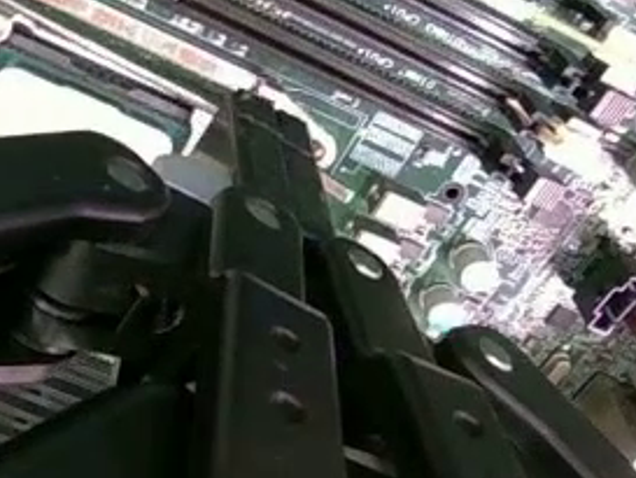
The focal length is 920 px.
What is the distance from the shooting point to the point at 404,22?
18.2cm

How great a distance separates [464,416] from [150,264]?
1.55 inches

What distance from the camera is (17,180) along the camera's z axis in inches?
3.88

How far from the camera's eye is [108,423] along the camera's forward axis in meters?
0.080

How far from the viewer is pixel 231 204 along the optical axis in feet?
0.390

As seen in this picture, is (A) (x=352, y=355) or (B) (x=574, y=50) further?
(B) (x=574, y=50)

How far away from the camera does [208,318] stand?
3.76 inches

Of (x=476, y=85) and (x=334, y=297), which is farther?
(x=476, y=85)

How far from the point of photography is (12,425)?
22.4 cm

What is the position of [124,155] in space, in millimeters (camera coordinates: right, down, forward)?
(-24, -11, 115)

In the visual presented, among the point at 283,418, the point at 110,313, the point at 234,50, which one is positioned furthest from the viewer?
the point at 234,50

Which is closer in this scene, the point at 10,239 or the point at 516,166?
the point at 10,239

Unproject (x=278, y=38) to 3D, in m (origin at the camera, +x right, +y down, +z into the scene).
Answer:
(-0.008, -0.039, 0.180)

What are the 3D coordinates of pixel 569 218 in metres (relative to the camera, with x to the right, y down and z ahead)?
(0.054, -0.005, 0.211)

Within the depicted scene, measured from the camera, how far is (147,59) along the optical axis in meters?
0.181

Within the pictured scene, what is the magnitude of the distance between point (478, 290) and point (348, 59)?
0.060 metres

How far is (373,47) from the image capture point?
7.23 inches

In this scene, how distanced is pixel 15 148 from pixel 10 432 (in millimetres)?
142

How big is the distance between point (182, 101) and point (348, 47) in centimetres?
3.5

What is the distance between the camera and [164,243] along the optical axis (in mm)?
113

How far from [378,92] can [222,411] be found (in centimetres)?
12.1

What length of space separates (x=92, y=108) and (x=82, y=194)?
0.080 meters

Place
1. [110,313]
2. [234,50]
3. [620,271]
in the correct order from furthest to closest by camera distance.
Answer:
[620,271], [234,50], [110,313]
